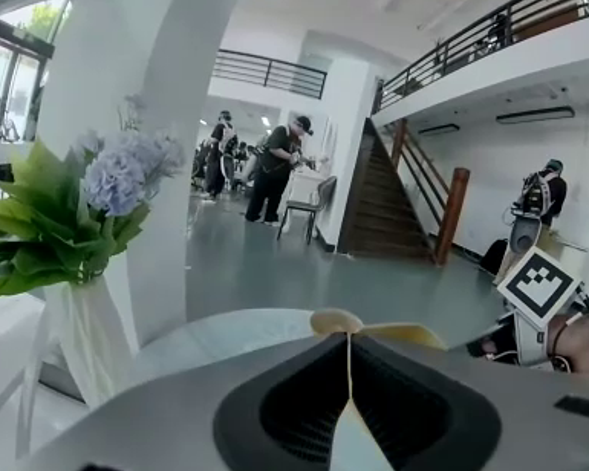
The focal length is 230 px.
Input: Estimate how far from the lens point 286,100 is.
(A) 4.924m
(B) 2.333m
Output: A
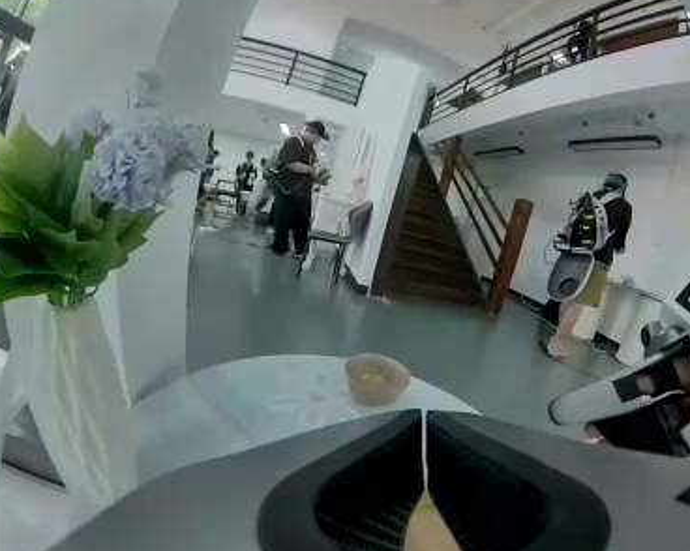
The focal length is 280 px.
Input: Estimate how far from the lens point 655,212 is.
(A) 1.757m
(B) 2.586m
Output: A
